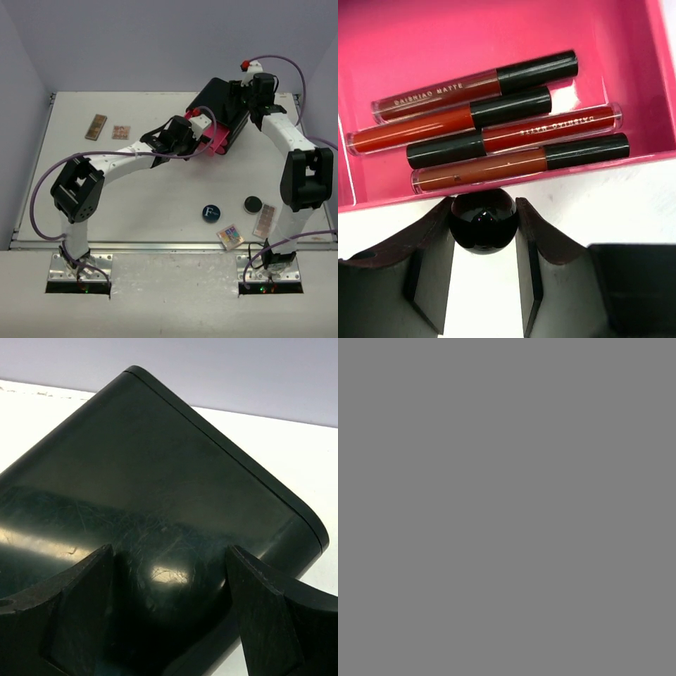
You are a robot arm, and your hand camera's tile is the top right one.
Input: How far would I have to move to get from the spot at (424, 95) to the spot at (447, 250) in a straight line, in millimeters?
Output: 82 mm.
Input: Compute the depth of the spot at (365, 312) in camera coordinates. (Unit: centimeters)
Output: 5.2 cm.
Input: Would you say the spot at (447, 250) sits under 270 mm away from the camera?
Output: Yes.
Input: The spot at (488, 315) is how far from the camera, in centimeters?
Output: 26.6 cm.
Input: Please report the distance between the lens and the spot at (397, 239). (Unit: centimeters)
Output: 8.6 cm.
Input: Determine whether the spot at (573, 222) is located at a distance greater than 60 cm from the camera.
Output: No.
